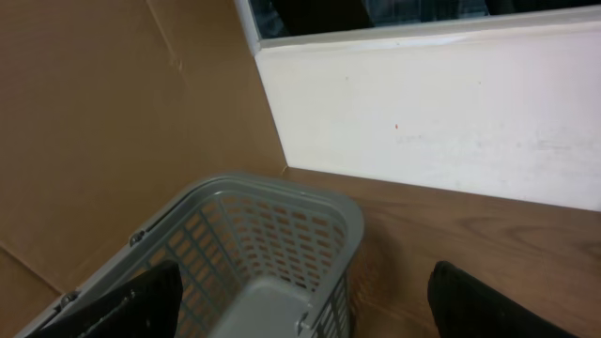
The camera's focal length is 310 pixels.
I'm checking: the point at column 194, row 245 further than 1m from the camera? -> No.
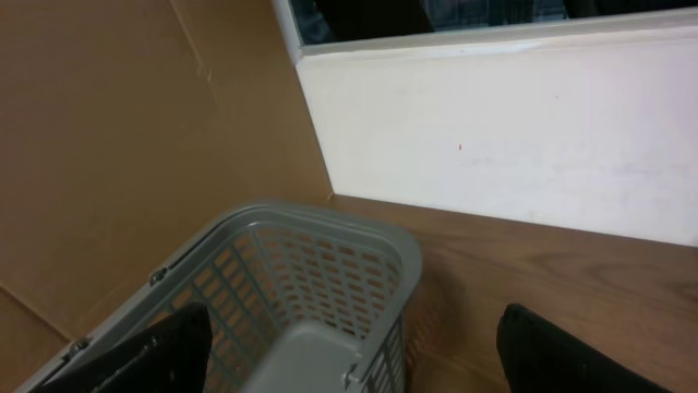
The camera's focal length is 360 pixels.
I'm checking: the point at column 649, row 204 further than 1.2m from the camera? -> No.
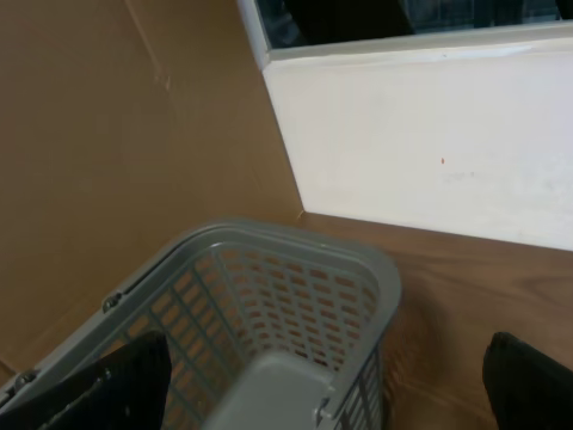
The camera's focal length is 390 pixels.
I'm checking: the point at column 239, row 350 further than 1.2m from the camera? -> No.
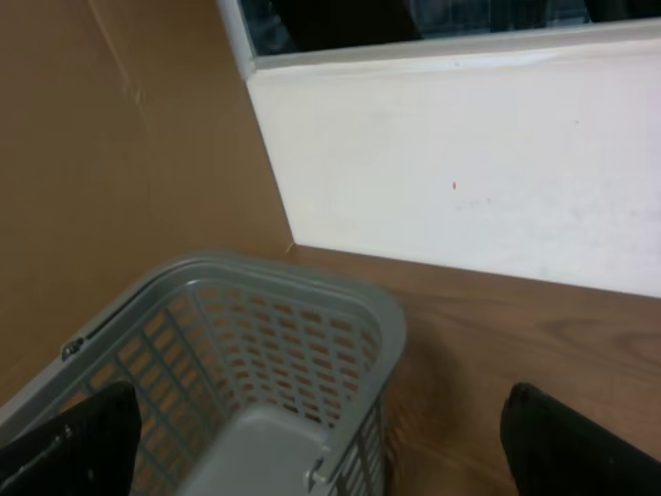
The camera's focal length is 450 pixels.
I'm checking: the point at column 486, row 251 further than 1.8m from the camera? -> No.
